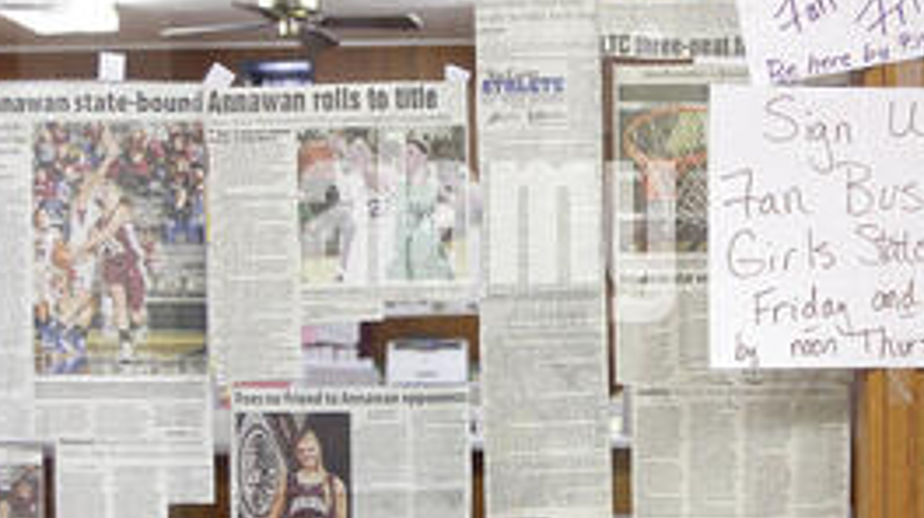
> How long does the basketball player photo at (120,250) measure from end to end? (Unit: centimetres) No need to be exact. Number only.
20
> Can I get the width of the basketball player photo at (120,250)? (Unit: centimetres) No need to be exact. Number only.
14
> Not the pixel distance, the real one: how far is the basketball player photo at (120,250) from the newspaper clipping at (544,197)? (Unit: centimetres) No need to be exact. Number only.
34
